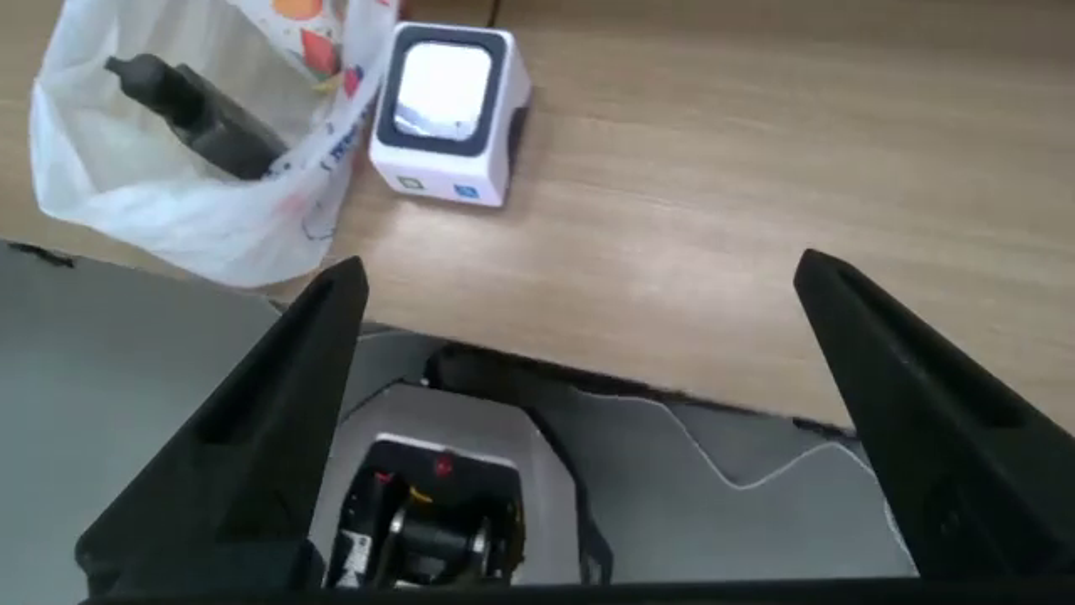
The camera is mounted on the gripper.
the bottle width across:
0.044 meters
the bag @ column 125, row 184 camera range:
0.391 meters
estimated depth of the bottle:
0.380 meters
